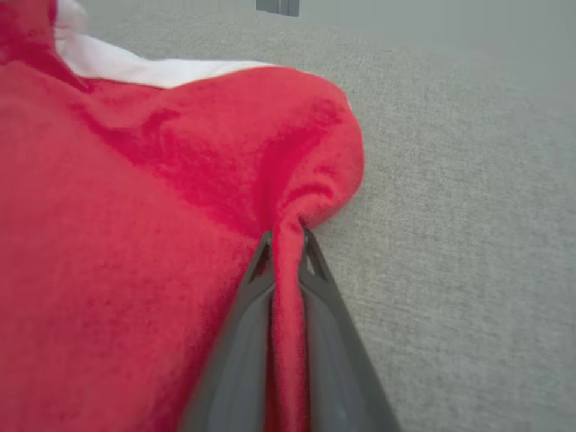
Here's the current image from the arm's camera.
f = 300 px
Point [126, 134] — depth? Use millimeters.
120 millimeters
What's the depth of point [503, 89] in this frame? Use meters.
0.190 meters
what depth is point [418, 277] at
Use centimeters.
10.9 centimeters
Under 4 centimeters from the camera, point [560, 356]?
no
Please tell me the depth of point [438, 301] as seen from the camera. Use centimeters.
10.4 centimeters
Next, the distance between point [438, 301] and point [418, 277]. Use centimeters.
1.0 centimeters
